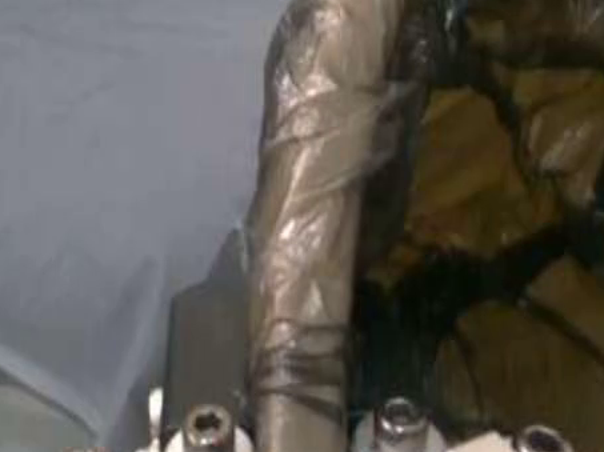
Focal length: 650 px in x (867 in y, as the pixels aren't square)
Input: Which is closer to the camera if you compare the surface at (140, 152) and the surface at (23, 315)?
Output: The surface at (23, 315)
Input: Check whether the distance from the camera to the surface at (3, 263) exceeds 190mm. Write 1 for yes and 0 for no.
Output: 1
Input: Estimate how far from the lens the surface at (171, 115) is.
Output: 465mm
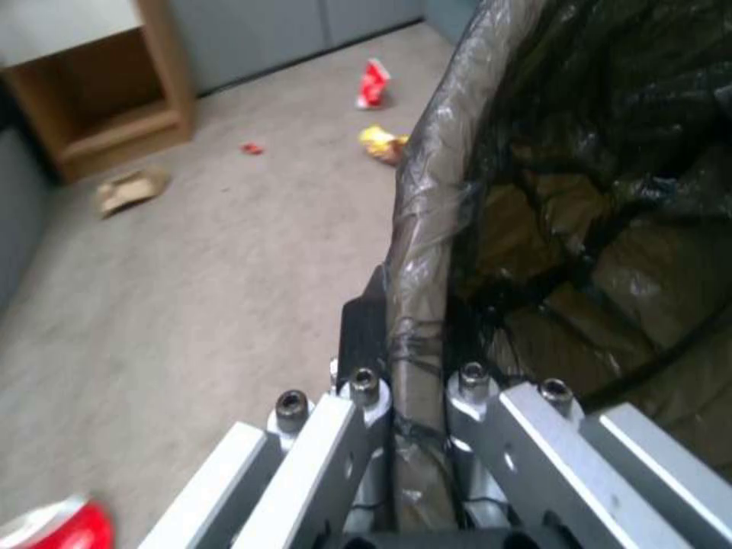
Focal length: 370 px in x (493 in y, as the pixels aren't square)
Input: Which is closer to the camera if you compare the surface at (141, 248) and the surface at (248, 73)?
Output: The surface at (141, 248)
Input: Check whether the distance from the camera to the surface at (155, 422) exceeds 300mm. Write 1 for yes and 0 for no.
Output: 1
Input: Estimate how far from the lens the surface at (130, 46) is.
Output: 1189mm
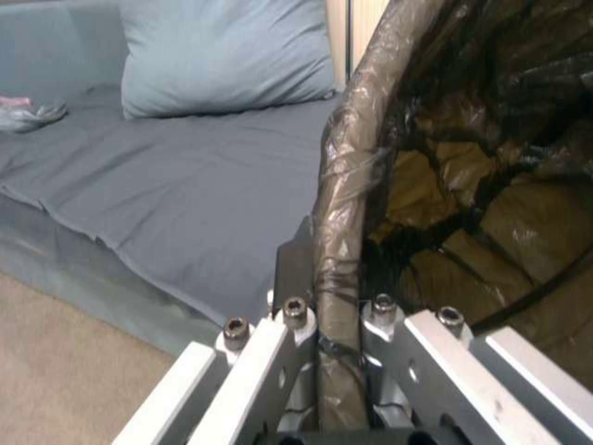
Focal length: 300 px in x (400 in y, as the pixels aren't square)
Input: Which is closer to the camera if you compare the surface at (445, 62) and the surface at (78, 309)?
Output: The surface at (445, 62)
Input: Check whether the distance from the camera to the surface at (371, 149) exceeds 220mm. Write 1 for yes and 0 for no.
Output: 0
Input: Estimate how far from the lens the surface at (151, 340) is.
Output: 678mm
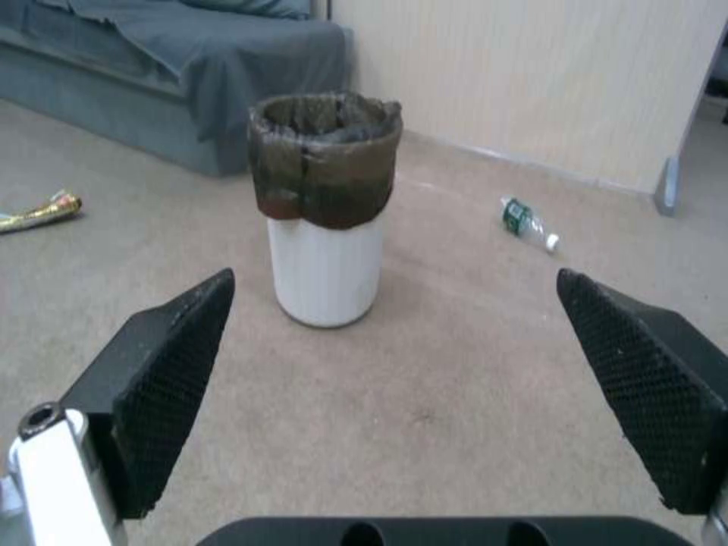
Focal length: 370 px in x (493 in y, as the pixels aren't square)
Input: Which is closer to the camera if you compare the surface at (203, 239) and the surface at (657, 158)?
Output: The surface at (203, 239)
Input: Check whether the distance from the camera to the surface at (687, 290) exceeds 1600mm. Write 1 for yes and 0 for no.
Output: 0
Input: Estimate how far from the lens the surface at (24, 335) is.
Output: 523mm
